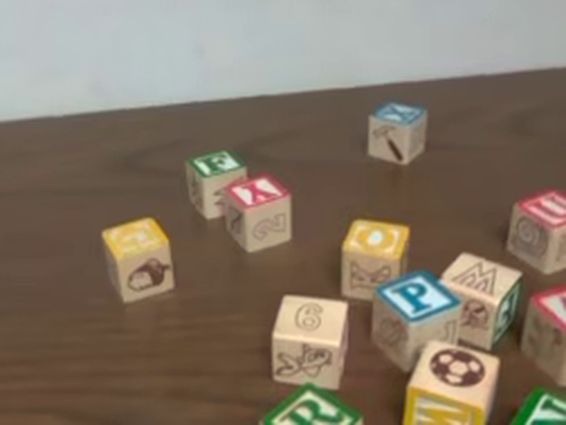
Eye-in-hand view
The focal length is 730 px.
<question>Is the yellow-faced cube at [140, 250] too wide for the robot's fingers, which open to 7 centimeters?</question>
<answer>no</answer>
<question>Camera stays still; the yellow-faced cube at [140, 250] moves. Right or left to be horizontally centred?</question>
<answer>right</answer>
